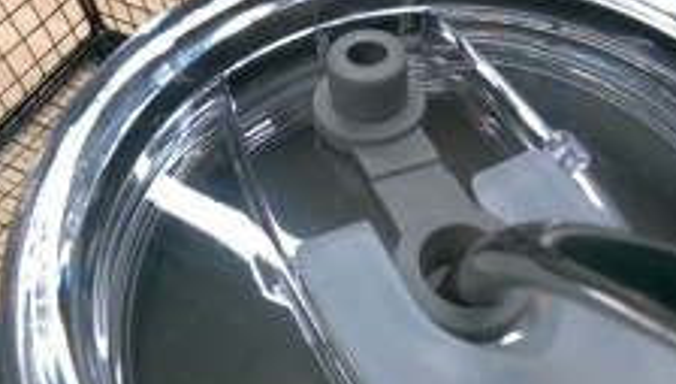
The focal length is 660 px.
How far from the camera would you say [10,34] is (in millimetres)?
360

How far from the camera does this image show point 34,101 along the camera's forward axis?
32.1cm

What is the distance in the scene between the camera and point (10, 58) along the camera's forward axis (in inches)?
13.70

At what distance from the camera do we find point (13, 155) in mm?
304
